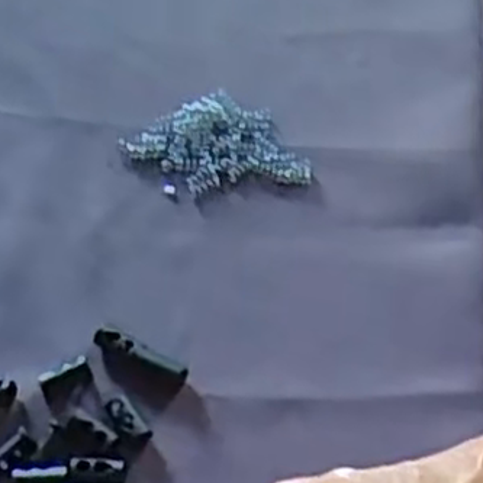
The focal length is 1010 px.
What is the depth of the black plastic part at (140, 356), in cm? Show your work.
Edges: (93, 334), (188, 375)
Actual size ~ 3.7 cm
Size in pixels = sqrt((188 - 93)**2 + (375 - 334)**2) = 103 px
Distance = focal length * actual size / size in pixels = 1010 * 3.7 / 103 = 36.3 cm
